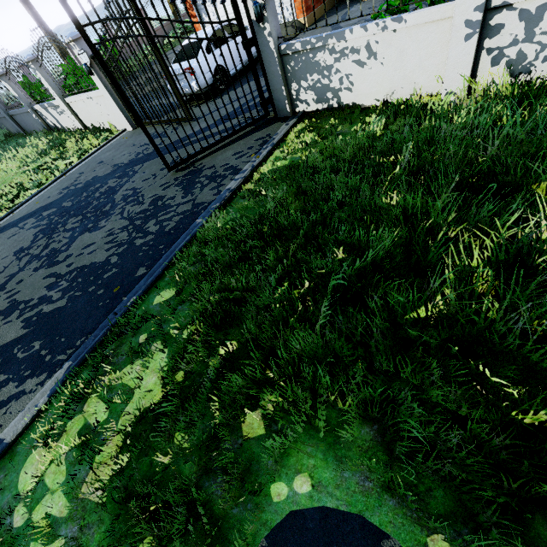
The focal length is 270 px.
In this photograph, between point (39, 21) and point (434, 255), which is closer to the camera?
point (434, 255)

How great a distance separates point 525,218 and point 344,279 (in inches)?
70.7

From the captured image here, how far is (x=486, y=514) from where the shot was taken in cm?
149

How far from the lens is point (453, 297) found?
2035 millimetres

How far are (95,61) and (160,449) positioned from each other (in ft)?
34.2

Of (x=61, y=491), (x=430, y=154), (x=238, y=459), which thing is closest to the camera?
(x=238, y=459)

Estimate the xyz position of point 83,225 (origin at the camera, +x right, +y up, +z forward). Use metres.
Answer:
(-4.01, 1.02, 5.77)

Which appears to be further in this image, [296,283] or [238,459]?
[296,283]

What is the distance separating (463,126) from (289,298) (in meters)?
3.35

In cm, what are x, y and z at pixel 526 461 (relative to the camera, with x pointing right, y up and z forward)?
(140, -105, 152)

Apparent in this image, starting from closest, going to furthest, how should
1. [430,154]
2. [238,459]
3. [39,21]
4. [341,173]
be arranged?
[238,459], [430,154], [341,173], [39,21]

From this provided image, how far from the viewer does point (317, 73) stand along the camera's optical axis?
5340mm

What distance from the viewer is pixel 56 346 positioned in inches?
145

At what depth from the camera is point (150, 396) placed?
2.76m

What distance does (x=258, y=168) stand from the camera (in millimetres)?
5031

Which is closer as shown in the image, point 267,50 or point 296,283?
point 296,283

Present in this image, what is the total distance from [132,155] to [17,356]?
5914 mm

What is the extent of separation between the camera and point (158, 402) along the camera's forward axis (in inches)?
106

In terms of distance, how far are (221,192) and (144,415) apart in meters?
3.69

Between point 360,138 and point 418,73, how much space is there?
1.47m

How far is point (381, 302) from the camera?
244 centimetres

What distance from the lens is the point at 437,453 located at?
1.84 metres

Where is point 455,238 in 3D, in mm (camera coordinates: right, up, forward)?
(1845, 350, 2766)
